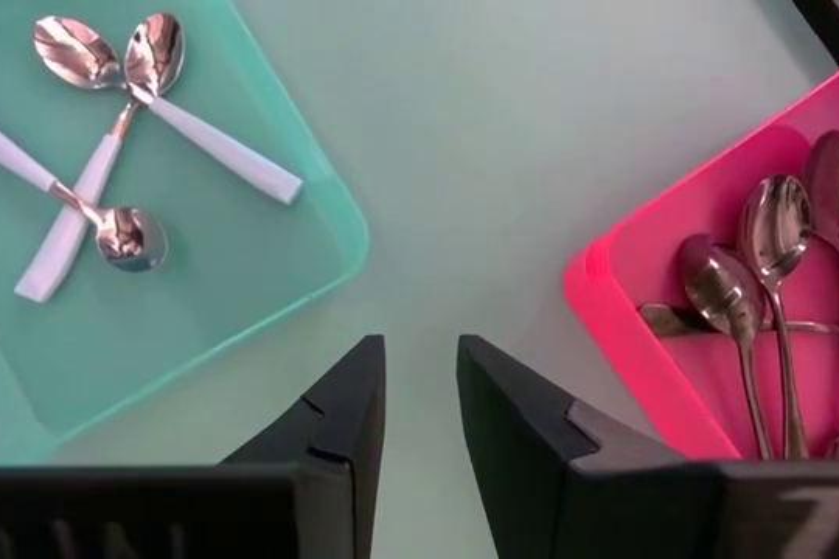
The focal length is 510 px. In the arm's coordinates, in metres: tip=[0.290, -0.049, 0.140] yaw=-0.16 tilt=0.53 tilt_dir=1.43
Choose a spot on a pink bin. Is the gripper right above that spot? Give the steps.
Pink bin: pixel (620, 325)
Going straight down, the gripper lands at: (408, 366)
Gap right in the picture ~ 0.089 m
Gap up in the picture ~ 0.017 m
Picture right, in the arm's axes = (cos(yaw), sin(yaw)) = (cos(-0.16), sin(-0.16)) = (0.987, -0.159)
Picture up, in the arm's axes = (-sin(yaw), cos(yaw)) = (0.159, 0.987)
Move = gap right * picture right + gap up * picture up = 0.089 * (0.987, -0.159) + 0.017 * (0.159, 0.987) = (0.091, 0.003) m
New position = tip + move = (0.290, -0.049) + (0.091, 0.003) = (0.381, -0.046) m
Length of the move = sqrt(0.091**2 + 0.003**2) = 0.091 m
Lined up (within 0.02 m)? 0.091 >= 0.02, so no
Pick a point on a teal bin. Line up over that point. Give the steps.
Teal bin: pixel (278, 295)
Going straight down, the gripper lands at: (408, 366)
Gap right in the picture ~ -0.064 m
Gap up in the picture ~ 0.034 m
Picture right, in the arm's axes = (cos(yaw), sin(yaw)) = (cos(-0.16), sin(-0.16)) = (0.987, -0.159)
Picture up, in the arm's axes = (-sin(yaw), cos(yaw)) = (0.159, 0.987)
Move = gap right * picture right + gap up * picture up = -0.064 * (0.987, -0.159) + 0.034 * (0.159, 0.987) = (-0.058, 0.044) m
New position = tip + move = (0.290, -0.049) + (-0.058, 0.044) = (0.232, -0.005) m
Length of the move = sqrt((-0.058)**2 + 0.044**2) = 0.073 m
Lined up before moving (within 0.02 m)? 0.073 >= 0.02, so no
